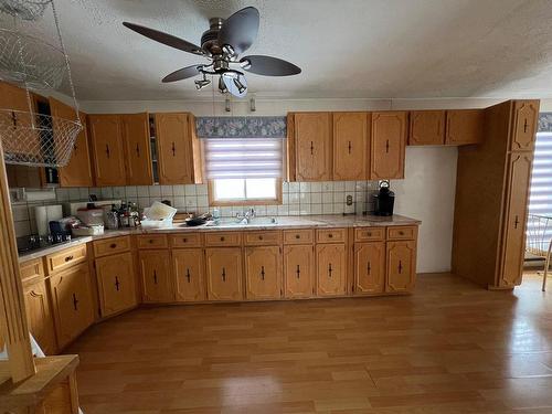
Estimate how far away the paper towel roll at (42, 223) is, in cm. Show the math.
Opposite edges: (40, 206), (44, 236)
True size ≈ 29.0 cm
Size in pixels = sqrt((44 - 40)^2 + (236 - 206)^2) = 30 px
Focal length ≈ 240 px
Distance from the camera = focal length * true size / size in pixels = 240 * 29.0 / 30 = 232.0 cm
